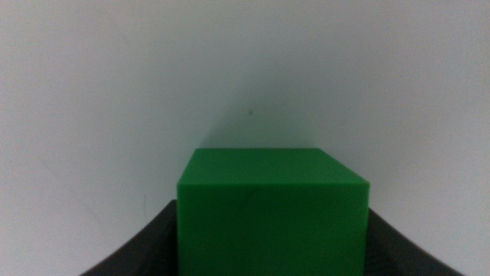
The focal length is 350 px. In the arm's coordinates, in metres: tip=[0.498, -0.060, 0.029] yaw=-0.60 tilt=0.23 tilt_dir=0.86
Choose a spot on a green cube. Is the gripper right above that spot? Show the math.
Green cube: at (272, 211)
Going straight down, the gripper lands at: (264, 229)
Offset right in the image ≈ 0.000 m
Offset up in the image ≈ 0.014 m
Image right, in the arm's axes = (cos(yaw), sin(yaw)) = (cos(-0.60), sin(-0.60)) = (0.825, -0.565)
Image up, in the arm's axes = (-sin(yaw), cos(yaw)) = (0.565, 0.825)
Move = offset right × image right + offset up × image up = 0.000 × (0.825, -0.565) + 0.014 × (0.565, 0.825) = (0.008, 0.012) m
Goal = tip + move = (0.498, -0.060) + (0.008, 0.012) = (0.506, -0.048) m
Length of the move = √(0.008² + 0.012²) = 0.014 m
Lined up (within 0.02 m)? 0.014 < 0.02, so yes
